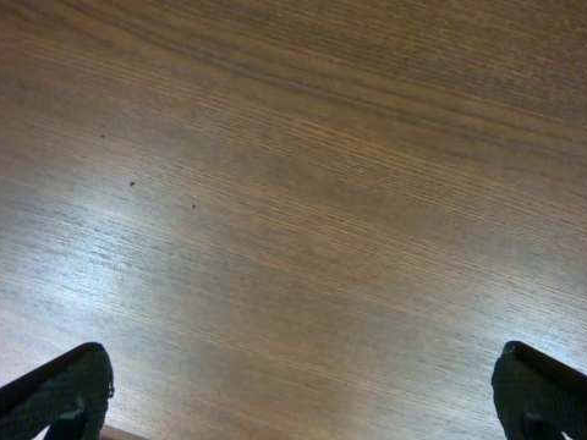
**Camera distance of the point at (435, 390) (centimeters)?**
Estimated at 26.5 cm.

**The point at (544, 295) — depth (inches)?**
Around 9.0 in.

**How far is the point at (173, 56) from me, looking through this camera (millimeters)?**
Estimated at 221 mm.

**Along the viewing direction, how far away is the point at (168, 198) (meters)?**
Roughly 0.252 m from the viewpoint.

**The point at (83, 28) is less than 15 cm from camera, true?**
No

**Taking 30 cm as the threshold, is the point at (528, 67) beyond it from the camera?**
No

